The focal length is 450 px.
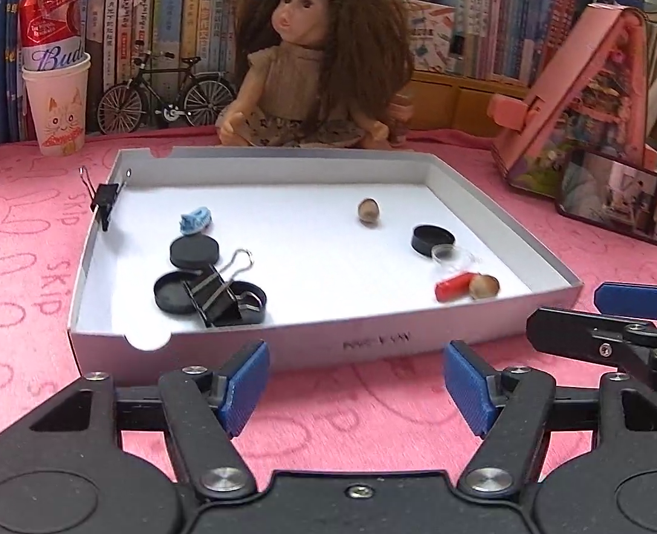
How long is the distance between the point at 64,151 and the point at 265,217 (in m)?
0.253

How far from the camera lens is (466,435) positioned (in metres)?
0.202

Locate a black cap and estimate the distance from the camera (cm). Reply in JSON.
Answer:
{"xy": [433, 238], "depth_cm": 33.6}

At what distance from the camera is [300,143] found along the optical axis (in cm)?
46.5

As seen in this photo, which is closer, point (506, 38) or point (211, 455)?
point (211, 455)

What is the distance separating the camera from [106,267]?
25.2cm

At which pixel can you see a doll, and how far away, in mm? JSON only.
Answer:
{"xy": [315, 58], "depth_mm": 427}

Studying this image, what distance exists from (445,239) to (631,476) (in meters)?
0.294

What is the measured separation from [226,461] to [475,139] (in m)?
0.608

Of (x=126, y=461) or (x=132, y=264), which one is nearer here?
(x=126, y=461)

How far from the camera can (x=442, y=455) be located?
0.625 feet

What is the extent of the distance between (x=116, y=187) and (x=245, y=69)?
26.0 centimetres

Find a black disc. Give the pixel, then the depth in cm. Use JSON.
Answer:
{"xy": [195, 252], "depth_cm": 28.1}

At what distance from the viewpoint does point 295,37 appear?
41.2 centimetres

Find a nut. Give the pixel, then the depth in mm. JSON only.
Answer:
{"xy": [369, 211], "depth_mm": 358}

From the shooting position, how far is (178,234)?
310mm

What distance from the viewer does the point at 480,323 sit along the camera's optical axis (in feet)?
0.799

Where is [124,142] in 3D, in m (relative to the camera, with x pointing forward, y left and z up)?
(0.452, 0.229, 0.134)

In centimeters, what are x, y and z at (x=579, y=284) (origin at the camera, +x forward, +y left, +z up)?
(26.2, -16.3, -1.3)

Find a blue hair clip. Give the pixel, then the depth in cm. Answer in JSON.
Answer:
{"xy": [195, 222], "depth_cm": 30.0}

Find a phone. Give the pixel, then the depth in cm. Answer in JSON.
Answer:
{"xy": [623, 207], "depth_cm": 42.6}

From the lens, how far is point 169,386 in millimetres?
94

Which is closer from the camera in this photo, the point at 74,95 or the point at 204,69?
the point at 74,95
